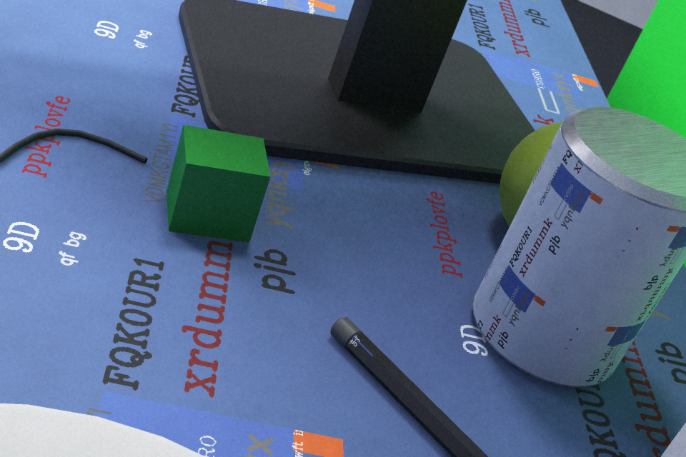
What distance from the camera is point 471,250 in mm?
528

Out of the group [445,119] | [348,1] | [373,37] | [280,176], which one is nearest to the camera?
[280,176]

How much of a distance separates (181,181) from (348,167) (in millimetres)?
132

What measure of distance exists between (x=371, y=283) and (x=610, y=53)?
2.285m

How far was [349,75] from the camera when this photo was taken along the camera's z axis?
1.917 ft

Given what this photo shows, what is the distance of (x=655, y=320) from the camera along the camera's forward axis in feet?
1.734

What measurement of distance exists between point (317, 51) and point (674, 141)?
265mm

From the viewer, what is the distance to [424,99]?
1.995ft

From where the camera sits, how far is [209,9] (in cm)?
63.8

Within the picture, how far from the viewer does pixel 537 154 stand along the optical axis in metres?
0.512

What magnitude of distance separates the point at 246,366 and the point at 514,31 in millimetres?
475

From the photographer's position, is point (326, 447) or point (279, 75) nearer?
point (326, 447)

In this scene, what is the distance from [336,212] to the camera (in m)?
0.518

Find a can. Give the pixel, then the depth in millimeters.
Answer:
(588,248), 416 millimeters

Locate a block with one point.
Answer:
(216,184)

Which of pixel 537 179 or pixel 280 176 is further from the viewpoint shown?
pixel 280 176

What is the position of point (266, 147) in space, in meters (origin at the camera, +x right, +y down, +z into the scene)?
(-0.040, -0.043, 0.535)

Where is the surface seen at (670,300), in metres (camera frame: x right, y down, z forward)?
(0.178, 0.039, 0.549)

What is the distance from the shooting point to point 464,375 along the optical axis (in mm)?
446
